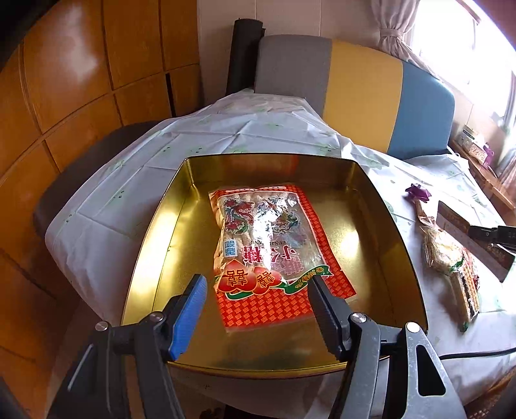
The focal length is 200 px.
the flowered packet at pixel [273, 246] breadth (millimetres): 138
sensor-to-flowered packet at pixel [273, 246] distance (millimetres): 230
